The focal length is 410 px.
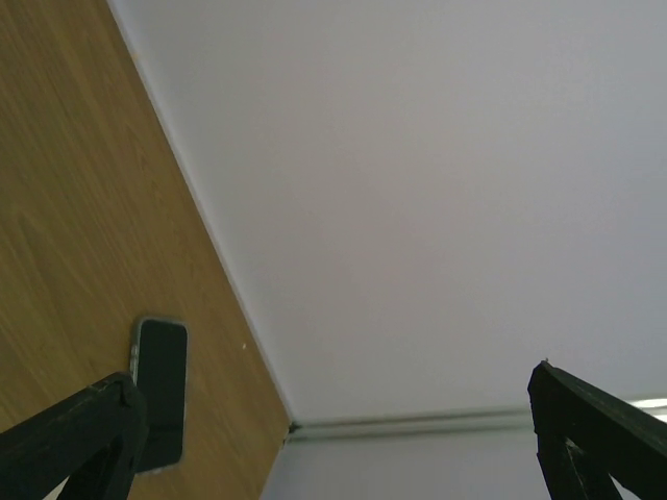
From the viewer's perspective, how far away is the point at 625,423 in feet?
0.212

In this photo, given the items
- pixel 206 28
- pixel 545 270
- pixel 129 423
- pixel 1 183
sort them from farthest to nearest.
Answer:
1. pixel 545 270
2. pixel 206 28
3. pixel 1 183
4. pixel 129 423

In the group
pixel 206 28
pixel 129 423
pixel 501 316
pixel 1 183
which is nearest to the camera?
pixel 129 423

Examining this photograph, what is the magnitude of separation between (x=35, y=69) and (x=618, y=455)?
48.3cm

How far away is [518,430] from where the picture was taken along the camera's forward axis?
603 millimetres

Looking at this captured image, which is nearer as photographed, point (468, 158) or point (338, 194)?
point (468, 158)

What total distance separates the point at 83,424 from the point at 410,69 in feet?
1.539

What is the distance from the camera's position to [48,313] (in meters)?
0.337

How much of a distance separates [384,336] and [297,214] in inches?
8.89

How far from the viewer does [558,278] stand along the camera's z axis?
52.3 cm

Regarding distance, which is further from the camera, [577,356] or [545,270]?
[577,356]

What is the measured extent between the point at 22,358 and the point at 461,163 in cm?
47.0

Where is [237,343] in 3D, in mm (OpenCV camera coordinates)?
(-140, 131, 582)

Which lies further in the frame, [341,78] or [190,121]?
[190,121]

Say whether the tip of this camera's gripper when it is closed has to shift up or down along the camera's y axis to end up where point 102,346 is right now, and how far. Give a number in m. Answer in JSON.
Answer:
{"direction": "down", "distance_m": 0.055}

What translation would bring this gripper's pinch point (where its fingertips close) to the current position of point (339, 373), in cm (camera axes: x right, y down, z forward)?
(0.6, 16.4, 56.5)

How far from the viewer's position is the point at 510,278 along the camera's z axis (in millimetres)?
536

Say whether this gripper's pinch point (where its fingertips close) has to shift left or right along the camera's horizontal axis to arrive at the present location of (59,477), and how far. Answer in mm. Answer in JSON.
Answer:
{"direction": "left", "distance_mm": 46}

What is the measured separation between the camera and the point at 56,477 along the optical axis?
66mm

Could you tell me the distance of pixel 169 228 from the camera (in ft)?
1.628

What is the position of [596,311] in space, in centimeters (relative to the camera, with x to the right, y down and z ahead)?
(34.4, 7.9, 53.2)

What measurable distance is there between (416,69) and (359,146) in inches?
4.27

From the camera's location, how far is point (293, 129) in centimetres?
51.2

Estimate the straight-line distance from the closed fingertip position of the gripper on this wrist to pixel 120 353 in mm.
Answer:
371

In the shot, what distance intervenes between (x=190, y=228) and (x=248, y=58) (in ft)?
0.734

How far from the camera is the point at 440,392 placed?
2.087 ft

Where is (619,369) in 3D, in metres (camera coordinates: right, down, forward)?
(0.394, 0.163, 0.559)
